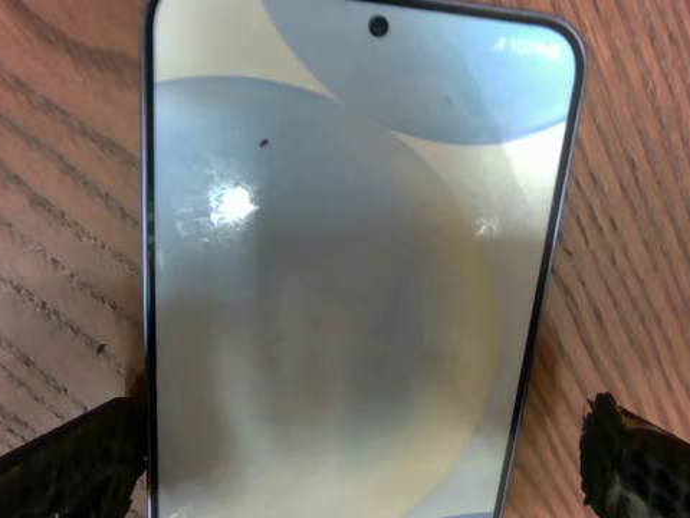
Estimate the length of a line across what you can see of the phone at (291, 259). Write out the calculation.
Actual size: about 7.9 cm
Edge pixels: (144, 259), (549, 259)
Size in the image = 549 - 144 = 405 px
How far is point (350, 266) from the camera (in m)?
0.086
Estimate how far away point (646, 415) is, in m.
0.116
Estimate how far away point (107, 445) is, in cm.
8.4
